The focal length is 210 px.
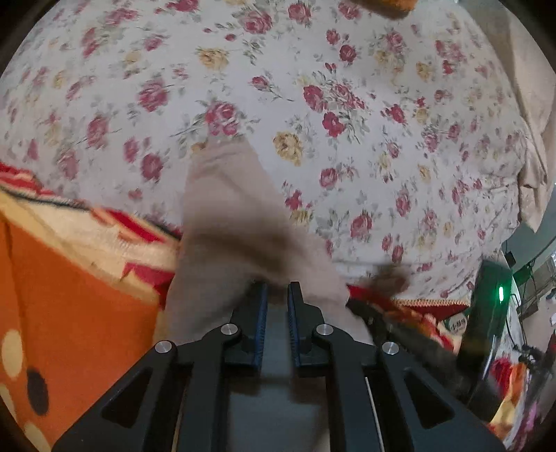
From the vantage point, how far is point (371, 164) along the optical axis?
185mm

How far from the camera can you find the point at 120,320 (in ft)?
0.36

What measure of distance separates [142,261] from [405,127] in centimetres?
30.0

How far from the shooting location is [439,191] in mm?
224

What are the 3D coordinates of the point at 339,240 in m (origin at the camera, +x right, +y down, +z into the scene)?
(0.058, 0.007, 0.198)

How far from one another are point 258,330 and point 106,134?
183mm

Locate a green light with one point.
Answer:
(501, 293)

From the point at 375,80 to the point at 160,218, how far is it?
25.7 cm

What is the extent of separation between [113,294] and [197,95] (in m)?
0.16

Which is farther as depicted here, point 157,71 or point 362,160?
point 362,160

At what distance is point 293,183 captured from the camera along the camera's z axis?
6.67 inches

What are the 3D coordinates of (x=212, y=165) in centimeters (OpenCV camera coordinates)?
(-4.8, -4.9, 14.5)

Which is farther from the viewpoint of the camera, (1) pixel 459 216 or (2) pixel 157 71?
(1) pixel 459 216

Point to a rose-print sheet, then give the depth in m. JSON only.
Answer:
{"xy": [313, 104], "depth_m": 0.158}

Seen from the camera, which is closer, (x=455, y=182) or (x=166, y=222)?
(x=166, y=222)

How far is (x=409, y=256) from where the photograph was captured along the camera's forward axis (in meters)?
0.23

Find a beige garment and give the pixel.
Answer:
(226, 216)

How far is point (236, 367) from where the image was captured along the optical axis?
0.07 m

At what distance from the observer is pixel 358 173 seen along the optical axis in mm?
182

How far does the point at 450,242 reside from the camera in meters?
0.25

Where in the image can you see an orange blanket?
(70, 313)
